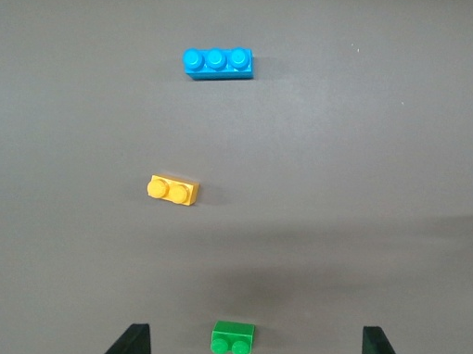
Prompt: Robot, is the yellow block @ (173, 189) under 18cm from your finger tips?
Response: Nope

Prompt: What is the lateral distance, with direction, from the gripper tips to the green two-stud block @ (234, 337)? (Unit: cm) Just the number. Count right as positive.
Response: -6.2

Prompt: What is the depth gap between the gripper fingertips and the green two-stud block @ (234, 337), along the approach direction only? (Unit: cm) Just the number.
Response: 36.8

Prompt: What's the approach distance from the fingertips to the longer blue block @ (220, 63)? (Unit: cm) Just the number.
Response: 34.6

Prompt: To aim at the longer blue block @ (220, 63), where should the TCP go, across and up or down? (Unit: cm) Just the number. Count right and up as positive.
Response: [-7.3, 21.7]

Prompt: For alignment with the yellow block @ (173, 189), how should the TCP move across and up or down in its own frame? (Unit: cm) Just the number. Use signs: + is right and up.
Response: [-14.4, 4.3]

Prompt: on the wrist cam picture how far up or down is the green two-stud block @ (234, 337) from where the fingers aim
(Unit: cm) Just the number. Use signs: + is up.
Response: -18.5

